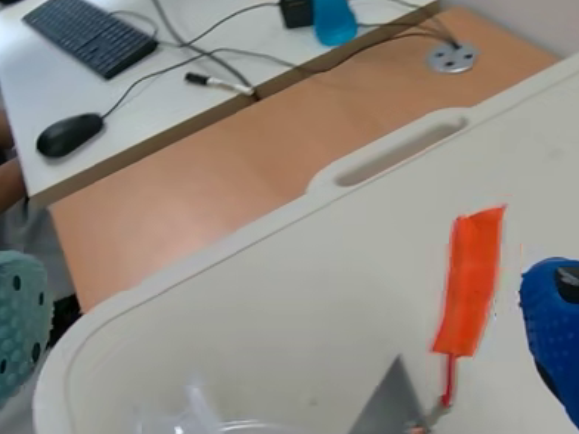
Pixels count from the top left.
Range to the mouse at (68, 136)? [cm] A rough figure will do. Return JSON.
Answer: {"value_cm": 88}
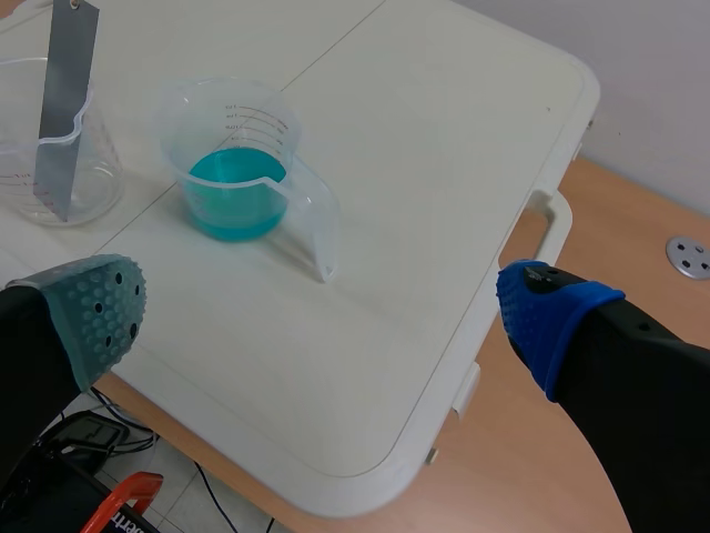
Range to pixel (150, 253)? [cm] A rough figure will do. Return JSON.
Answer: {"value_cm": 33}
